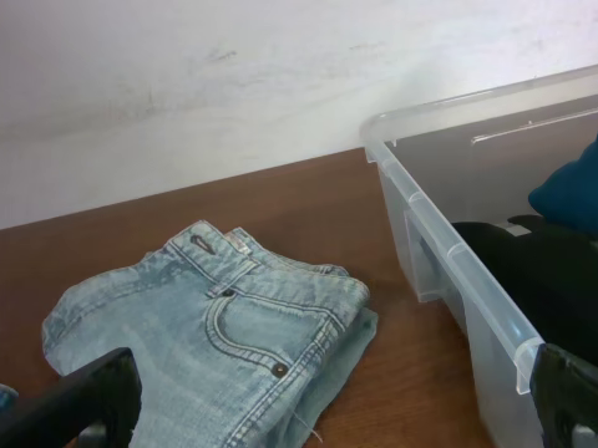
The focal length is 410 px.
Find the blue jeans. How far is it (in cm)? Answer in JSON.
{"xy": [244, 324], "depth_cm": 30.0}
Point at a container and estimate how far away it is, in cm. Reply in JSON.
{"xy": [466, 149], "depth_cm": 35.9}
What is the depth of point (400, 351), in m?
0.302
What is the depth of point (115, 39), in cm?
51.3
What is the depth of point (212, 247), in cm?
36.9
